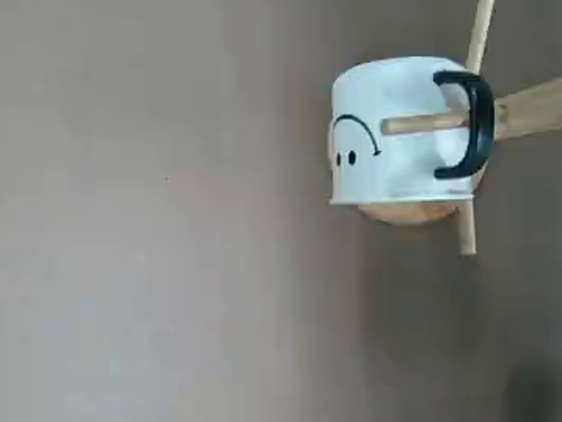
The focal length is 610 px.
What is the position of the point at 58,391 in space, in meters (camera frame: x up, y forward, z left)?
(-0.178, 0.571, 0.220)

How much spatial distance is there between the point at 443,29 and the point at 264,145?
195 mm

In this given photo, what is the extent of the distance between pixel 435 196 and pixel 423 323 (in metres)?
0.274

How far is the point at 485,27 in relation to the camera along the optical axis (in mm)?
408

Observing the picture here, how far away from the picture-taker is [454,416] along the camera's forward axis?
613 millimetres

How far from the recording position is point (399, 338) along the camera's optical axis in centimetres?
60.4

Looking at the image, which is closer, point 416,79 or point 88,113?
point 416,79

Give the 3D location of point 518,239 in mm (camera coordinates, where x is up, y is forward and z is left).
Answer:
(-29, 612, -229)

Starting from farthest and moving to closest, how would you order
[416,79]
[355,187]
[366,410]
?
[366,410], [355,187], [416,79]

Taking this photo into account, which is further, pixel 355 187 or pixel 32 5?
pixel 32 5

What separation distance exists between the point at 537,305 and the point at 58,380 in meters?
0.478

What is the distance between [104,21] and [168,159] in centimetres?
13.7

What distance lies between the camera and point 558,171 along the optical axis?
2.012 ft

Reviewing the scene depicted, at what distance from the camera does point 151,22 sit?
56.9 cm

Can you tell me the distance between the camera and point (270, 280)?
1.932 feet

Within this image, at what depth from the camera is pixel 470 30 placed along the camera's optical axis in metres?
0.599

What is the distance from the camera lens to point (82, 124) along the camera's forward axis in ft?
1.855

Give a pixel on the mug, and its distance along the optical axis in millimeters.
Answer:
[401, 154], 357 millimeters
